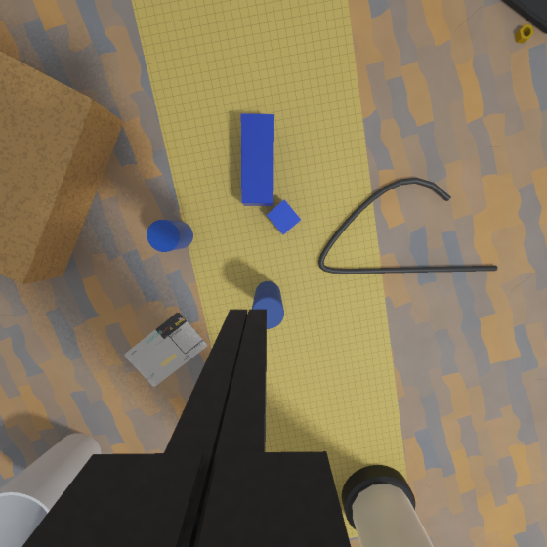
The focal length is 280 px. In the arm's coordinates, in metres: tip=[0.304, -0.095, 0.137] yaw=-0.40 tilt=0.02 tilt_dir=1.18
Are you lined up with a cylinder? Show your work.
Cylinder: at (270, 303)
Where the gripper would land: (259, 273)
Gap right in the image ≈ 0.011 m
Gap up in the image ≈ -0.014 m
Image right, in the arm's axes = (cos(yaw), sin(yaw)) = (cos(-0.40), sin(-0.40)) = (0.921, -0.389)
Image up, in the arm's axes = (-sin(yaw), cos(yaw)) = (0.389, 0.921)
Move = gap right * image right + gap up * image up = 0.011 * (0.921, -0.389) + (-0.014) * (0.389, 0.921) = (0.005, -0.017) m
Target = tip + move = (0.304, -0.095) + (0.005, -0.017) = (0.309, -0.112) m
Distance to move = sqrt(0.005^2 + (-0.017)^2) = 0.018 m
Lined up (within 0.02 m)? 0.018 < 0.02, so yes
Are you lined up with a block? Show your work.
Block: at (283, 217)
Where the gripper would land: (259, 273)
Gap right in the image ≈ 0.026 m
Gap up in the image ≈ 0.063 m
Image right, in the arm's axes = (cos(yaw), sin(yaw)) = (cos(-0.40), sin(-0.40)) = (0.921, -0.389)
Image up, in the arm's axes = (-sin(yaw), cos(yaw)) = (0.389, 0.921)
Move = gap right * image right + gap up * image up = 0.026 * (0.921, -0.389) + 0.063 * (0.389, 0.921) = (0.048, 0.048) m
Target = tip + move = (0.304, -0.095) + (0.048, 0.048) = (0.352, -0.047) m
Distance to move = sqrt(0.048^2 + 0.048^2) = 0.068 m
Lined up (within 0.02 m)? 0.068 >= 0.02, so no
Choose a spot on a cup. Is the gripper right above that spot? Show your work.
Cup: at (41, 487)
Where the gripper would land: (259, 273)
Gap right in the image ≈ -0.208 m
Gap up in the image ≈ -0.198 m
Image right, in the arm's axes = (cos(yaw), sin(yaw)) = (cos(-0.40), sin(-0.40)) = (0.921, -0.389)
Image up, in the arm's axes = (-sin(yaw), cos(yaw)) = (0.389, 0.921)
Move = gap right * image right + gap up * image up = -0.208 * (0.921, -0.389) + (-0.198) * (0.389, 0.921) = (-0.269, -0.101) m
Target = tip + move = (0.304, -0.095) + (-0.269, -0.101) = (0.035, -0.196) m
Distance to move = sqrt((-0.269)^2 + (-0.101)^2) = 0.287 m
Lined up (within 0.02 m)? 0.287 >= 0.02, so no
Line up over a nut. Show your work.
Nut: at (526, 32)
Where the gripper would land: (259, 273)
Gap right in the image ≈ 0.274 m
Gap up in the image ≈ 0.251 m
Image right, in the arm's axes = (cos(yaw), sin(yaw)) = (cos(-0.40), sin(-0.40)) = (0.921, -0.389)
Image up, in the arm's axes = (-sin(yaw), cos(yaw)) = (0.389, 0.921)
Move = gap right * image right + gap up * image up = 0.274 * (0.921, -0.389) + 0.251 * (0.389, 0.921) = (0.350, 0.125) m
Target = tip + move = (0.304, -0.095) + (0.350, 0.125) = (0.654, 0.030) m
Distance to move = sqrt(0.350^2 + 0.125^2) = 0.372 m
Lined up before the move (within 0.02 m)? 0.372 >= 0.02, so no
